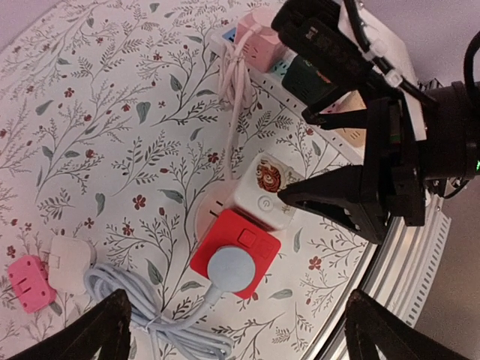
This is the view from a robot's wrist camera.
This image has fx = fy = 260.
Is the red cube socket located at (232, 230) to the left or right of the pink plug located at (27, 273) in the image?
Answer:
right
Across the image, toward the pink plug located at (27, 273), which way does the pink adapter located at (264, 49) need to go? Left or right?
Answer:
left
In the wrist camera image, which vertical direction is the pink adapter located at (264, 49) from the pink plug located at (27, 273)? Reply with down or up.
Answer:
up
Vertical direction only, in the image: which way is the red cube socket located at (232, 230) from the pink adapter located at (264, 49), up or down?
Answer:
down
